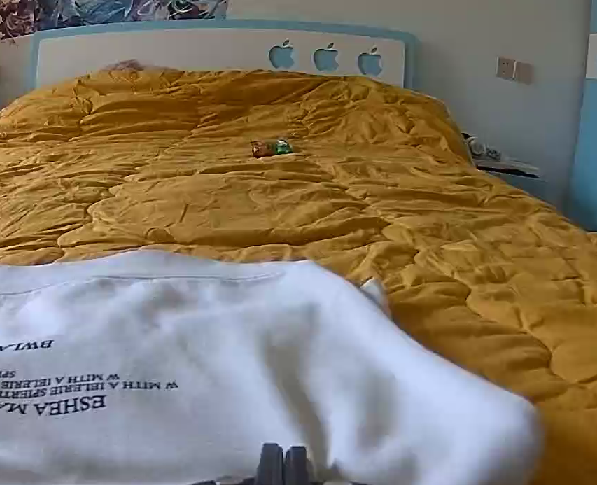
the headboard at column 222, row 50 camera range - 1994 millimetres
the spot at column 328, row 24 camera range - 1992 millimetres
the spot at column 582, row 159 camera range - 2108 millimetres
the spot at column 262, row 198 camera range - 686 millimetres
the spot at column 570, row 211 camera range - 2205 millimetres
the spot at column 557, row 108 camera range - 2126 millimetres
